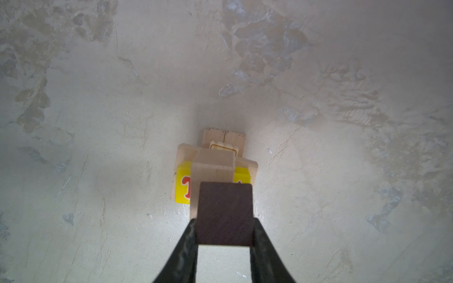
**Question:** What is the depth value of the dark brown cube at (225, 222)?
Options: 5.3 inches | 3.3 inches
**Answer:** 3.3 inches

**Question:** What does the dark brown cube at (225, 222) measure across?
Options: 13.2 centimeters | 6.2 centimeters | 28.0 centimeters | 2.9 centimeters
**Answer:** 2.9 centimeters

